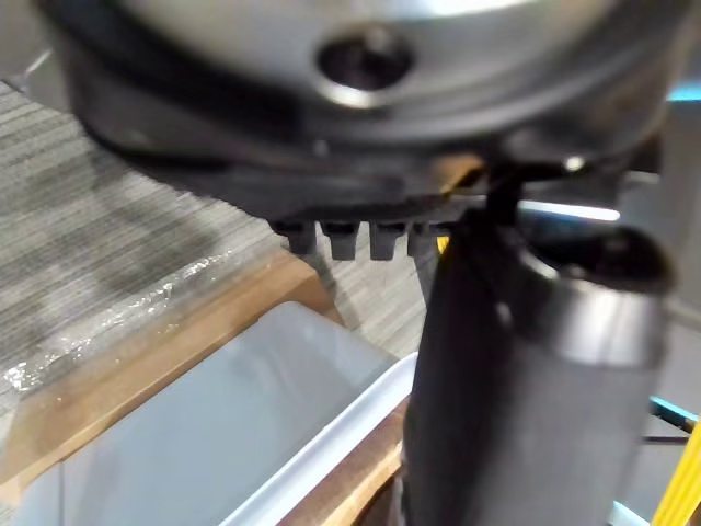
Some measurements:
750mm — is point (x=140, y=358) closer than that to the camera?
yes

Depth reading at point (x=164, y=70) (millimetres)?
39mm

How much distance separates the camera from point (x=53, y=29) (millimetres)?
36mm

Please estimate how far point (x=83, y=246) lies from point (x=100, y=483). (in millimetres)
394mm

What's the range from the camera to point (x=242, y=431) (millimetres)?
378mm

